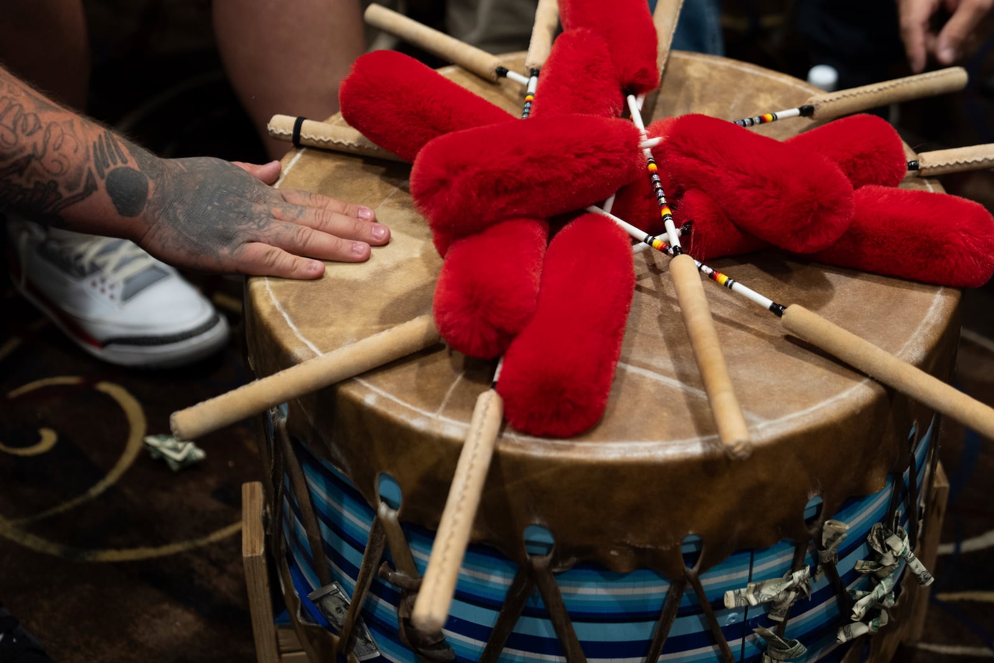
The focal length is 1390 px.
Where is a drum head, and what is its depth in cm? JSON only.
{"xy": [649, 389], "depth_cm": 117.0}
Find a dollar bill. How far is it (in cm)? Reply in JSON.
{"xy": [770, 589], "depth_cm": 120.0}
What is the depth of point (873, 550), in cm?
127.6
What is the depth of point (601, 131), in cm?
122.9
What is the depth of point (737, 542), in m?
1.158
